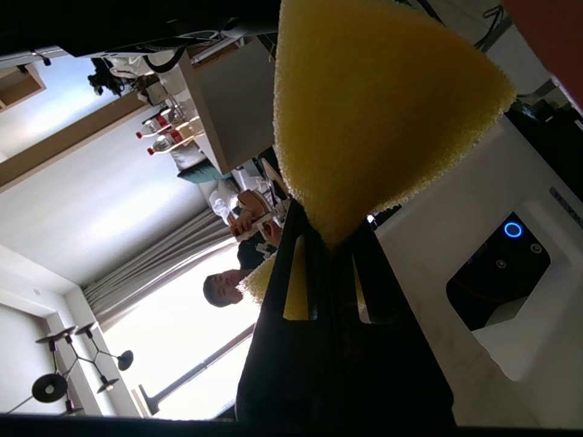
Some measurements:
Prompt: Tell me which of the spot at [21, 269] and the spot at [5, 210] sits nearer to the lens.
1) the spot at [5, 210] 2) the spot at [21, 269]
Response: 1

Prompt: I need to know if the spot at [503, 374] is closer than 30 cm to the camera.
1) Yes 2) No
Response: 1

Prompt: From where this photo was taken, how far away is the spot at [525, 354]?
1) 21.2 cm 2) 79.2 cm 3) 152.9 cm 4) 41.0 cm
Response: 1

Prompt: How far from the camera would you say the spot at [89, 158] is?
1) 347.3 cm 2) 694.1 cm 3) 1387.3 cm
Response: 1

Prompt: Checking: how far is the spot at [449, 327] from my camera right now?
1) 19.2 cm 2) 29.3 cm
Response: 1

